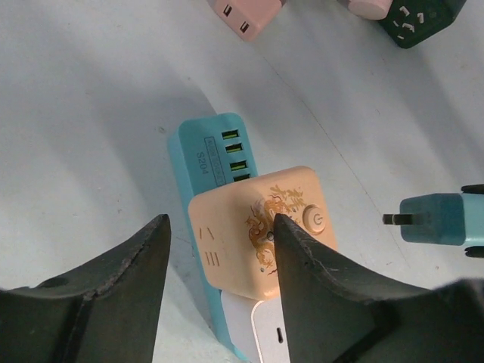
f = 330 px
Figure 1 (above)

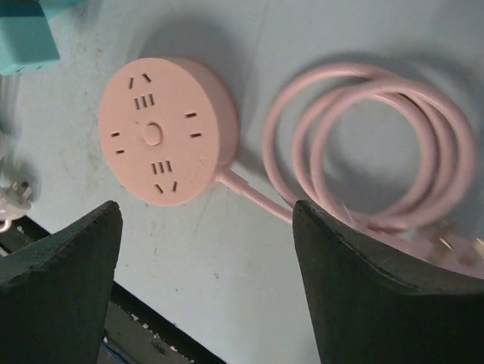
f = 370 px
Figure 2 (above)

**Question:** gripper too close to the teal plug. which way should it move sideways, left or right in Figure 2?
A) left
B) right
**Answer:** B

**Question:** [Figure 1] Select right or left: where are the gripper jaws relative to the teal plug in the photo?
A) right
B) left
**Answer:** B

